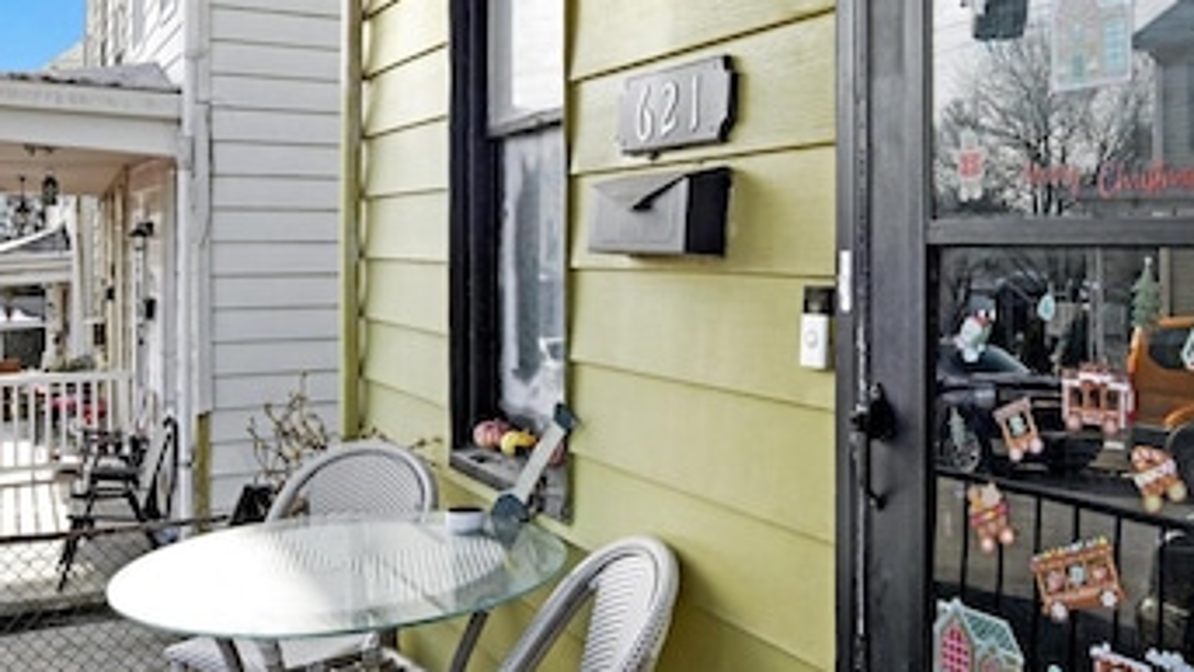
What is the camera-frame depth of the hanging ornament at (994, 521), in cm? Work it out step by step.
Edge pixels: (980, 482), (997, 551)
True size across the view ≈ 8.8 cm
Size in the image = √((997 − 980)² + (551 − 482)²) = 71 px
Focal length ≈ 1170 px
Distance from the camera = focal length × true size / size in the image = 1170 × 8.8 / 71 = 145.0 cm
